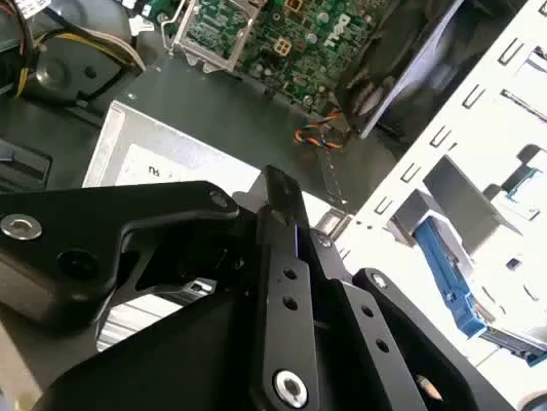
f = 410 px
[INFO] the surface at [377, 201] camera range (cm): 21.3
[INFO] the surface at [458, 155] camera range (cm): 38.1
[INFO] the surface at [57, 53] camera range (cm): 32.7
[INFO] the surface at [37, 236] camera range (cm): 6.9
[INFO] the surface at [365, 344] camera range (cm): 7.9
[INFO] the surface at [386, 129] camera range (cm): 21.3
